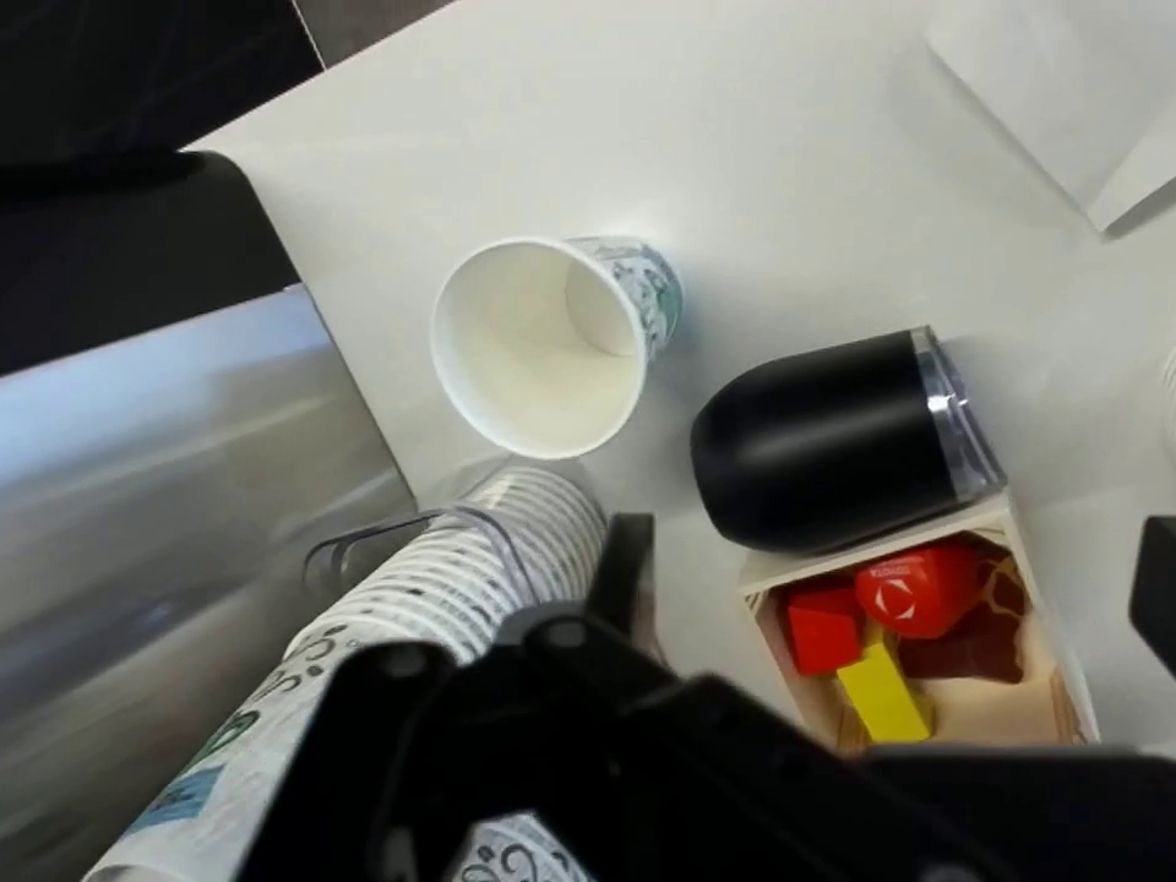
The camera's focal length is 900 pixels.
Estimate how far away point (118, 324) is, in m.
0.387
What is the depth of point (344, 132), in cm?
45.3
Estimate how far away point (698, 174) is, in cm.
42.2
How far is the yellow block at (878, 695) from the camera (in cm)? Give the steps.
Physical size: about 3.1 cm
Edges: (855, 710), (906, 680)
Size in the image = sqrt((906 - 855)^2 + (710 - 680)^2) = 59 px
Distance from the camera = focal length * physical size / size in the image = 900 * 3.1 / 59 = 47.3 cm
